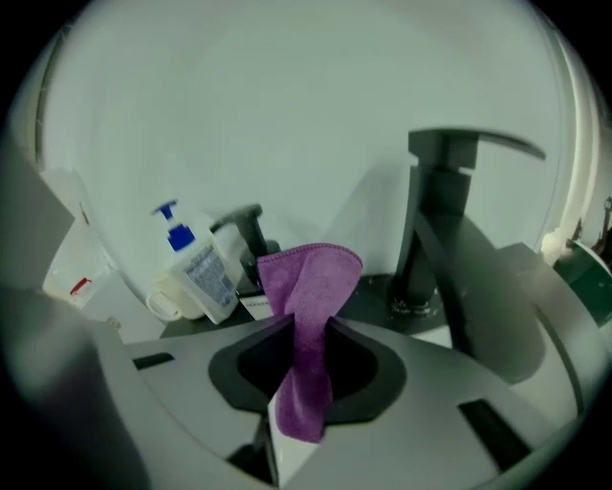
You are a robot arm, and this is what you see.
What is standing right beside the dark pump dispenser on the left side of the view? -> A white pump bottle
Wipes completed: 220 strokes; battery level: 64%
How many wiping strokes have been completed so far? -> 220 strokes
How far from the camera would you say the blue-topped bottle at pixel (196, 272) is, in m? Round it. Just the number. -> 0.15
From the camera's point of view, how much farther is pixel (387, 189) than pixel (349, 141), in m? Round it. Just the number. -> 0.02
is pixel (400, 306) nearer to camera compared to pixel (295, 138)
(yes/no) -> no
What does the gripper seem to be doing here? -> It seems to be handling a cloth, perhaps to wipe down a sink area.
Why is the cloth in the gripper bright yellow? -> It isn't yellow; the cloth in the gripper is purple.
